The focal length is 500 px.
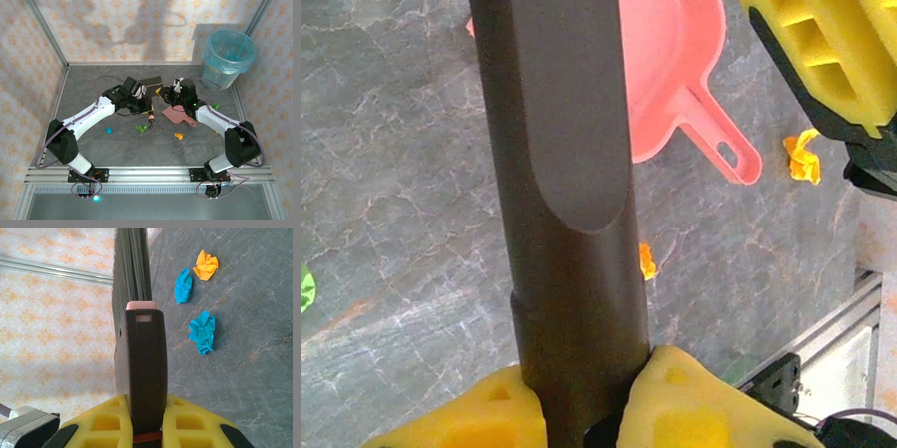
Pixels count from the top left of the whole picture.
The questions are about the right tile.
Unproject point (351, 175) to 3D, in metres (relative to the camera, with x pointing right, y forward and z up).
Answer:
(-0.111, 0.219, 0.022)

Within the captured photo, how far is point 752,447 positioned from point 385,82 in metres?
0.215

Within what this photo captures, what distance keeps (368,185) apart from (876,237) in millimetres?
628

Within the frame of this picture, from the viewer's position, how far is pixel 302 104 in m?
0.200

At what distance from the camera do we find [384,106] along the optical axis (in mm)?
222

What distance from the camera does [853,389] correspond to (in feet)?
2.192

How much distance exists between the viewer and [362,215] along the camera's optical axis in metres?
0.226

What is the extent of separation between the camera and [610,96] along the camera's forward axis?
0.067m

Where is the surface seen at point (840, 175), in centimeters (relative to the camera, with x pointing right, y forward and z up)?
(25.4, 53.4, 5.2)

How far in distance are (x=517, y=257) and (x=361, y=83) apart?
18.2 cm

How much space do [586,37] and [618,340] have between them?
4.4 centimetres

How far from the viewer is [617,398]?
0.260 ft

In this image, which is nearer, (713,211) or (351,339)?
(351,339)

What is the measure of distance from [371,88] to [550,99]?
0.610ft

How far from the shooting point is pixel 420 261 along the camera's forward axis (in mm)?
249

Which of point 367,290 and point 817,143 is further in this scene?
point 817,143

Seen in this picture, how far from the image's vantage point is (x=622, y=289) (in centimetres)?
7.6

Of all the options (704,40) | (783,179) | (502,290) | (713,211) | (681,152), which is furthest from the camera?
(783,179)

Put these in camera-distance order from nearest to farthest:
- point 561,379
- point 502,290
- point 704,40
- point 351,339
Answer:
point 561,379
point 351,339
point 502,290
point 704,40

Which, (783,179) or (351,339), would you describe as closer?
(351,339)

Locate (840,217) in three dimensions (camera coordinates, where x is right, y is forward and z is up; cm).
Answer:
(26.3, 55.3, 0.7)

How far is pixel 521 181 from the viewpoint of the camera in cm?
6.6
